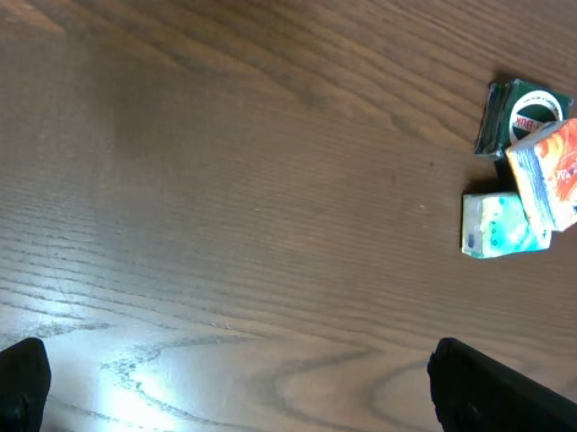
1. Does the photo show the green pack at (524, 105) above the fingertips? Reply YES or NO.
YES.
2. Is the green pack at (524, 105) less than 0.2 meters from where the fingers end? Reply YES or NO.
NO.
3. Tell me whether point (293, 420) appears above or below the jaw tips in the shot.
Below.
